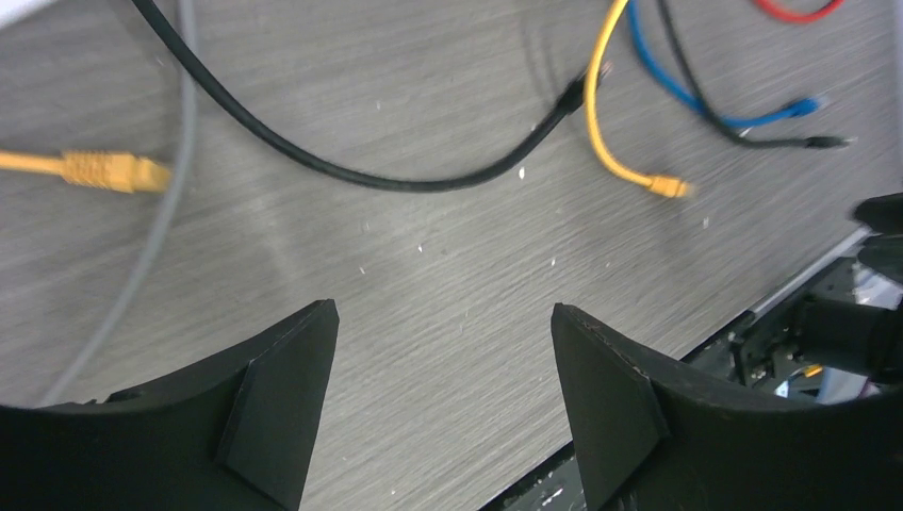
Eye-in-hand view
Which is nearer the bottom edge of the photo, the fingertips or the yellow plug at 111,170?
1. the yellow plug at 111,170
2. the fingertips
2. the fingertips
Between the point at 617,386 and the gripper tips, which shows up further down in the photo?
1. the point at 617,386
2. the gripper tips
1. the point at 617,386
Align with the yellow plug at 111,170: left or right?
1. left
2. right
1. left
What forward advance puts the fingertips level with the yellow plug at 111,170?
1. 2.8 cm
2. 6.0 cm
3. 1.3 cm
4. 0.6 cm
2. 6.0 cm
